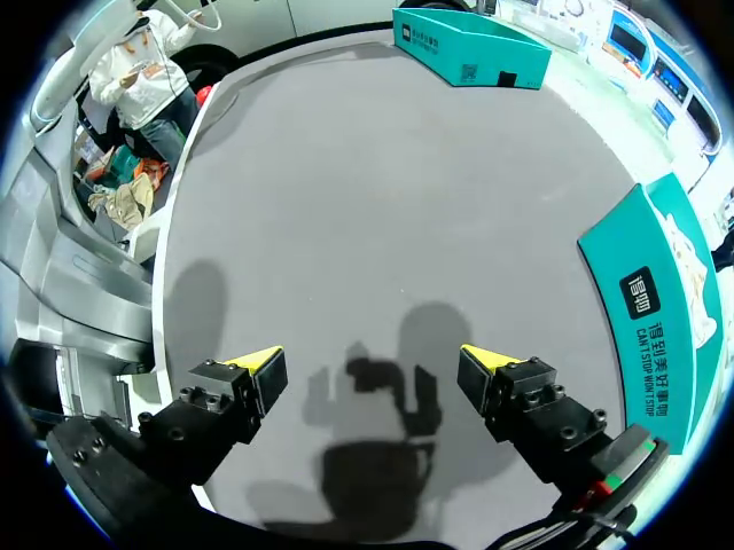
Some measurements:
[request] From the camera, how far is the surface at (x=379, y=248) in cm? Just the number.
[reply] 27.2
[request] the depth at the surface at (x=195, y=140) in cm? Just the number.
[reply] 43.4
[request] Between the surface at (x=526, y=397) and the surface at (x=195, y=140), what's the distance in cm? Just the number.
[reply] 72.0
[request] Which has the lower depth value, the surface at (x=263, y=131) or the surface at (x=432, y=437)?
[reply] surface at (x=432, y=437)
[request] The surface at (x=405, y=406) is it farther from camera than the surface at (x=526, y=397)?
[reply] Yep
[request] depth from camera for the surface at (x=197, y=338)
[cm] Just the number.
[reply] 24.8
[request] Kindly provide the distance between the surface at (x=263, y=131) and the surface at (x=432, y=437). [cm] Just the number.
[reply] 54.7
